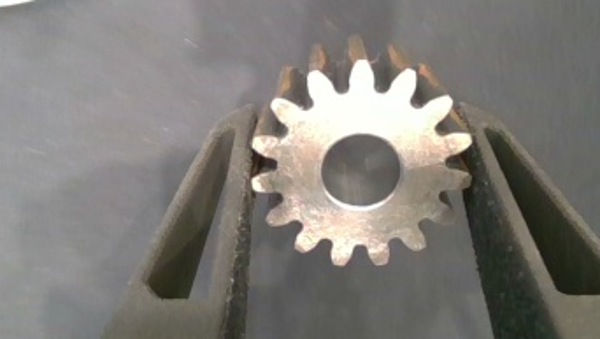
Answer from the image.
farther item, the spot at (111, 6) vs the spot at (397, 227)	the spot at (111, 6)
the spot at (30, 16) observed depth	17.6 centimetres
range to the spot at (57, 86)	18.2 centimetres
the spot at (597, 99) distance from viewpoint	17.5 centimetres
closer to camera (the spot at (28, 327) vs the spot at (567, 18))	the spot at (567, 18)
Distance (the spot at (28, 327), the spot at (567, 18))	21.0 centimetres
